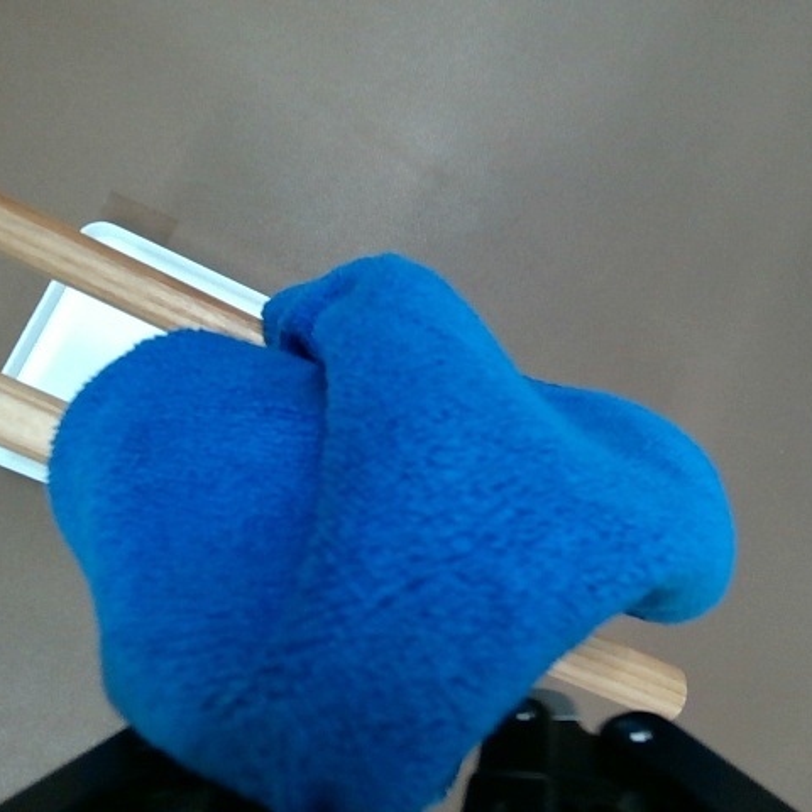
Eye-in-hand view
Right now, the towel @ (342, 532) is 3.5in from the gripper tips.
